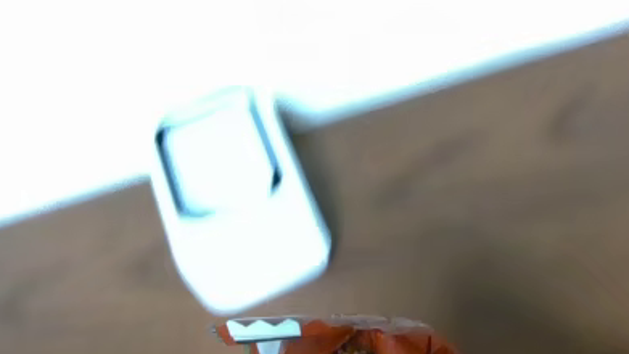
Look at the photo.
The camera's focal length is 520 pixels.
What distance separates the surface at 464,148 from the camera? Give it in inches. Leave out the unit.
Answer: 15.9
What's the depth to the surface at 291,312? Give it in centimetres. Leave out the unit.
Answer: 35.0
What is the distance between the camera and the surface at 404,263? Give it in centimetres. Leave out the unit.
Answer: 35.0
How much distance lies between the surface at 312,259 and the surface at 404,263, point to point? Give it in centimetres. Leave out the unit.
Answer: 6.8
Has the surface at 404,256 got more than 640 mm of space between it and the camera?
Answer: No.
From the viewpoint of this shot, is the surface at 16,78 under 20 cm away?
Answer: No.
